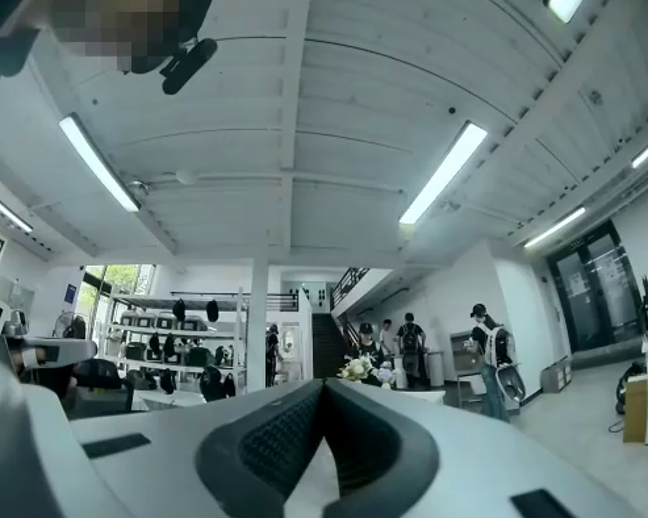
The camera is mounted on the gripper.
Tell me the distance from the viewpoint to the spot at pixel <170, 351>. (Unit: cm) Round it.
182 centimeters
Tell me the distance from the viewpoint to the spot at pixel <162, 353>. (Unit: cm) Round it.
193 centimeters
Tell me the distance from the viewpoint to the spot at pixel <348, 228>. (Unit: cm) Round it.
294 centimeters
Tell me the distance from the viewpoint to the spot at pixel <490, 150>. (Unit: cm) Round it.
163 centimeters
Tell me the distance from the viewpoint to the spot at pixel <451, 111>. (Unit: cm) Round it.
136 centimeters
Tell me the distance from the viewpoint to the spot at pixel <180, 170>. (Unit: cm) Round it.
150 centimeters
